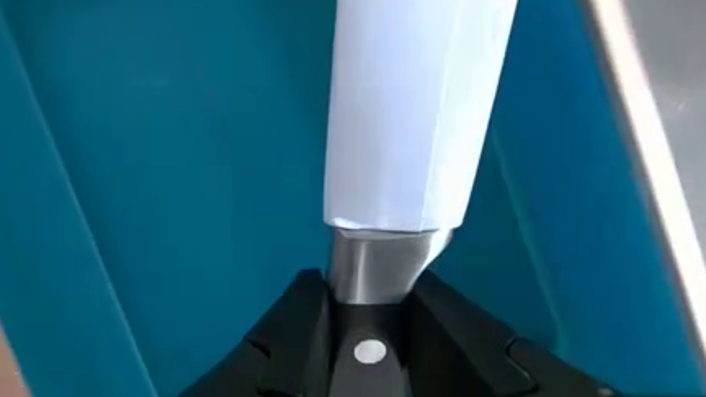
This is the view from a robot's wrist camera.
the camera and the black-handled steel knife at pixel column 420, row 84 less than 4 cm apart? nope
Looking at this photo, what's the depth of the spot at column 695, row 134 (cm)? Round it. 114 cm
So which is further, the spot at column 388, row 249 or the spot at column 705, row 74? the spot at column 705, row 74
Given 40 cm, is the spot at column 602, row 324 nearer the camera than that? yep
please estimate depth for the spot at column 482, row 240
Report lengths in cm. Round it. 22 cm
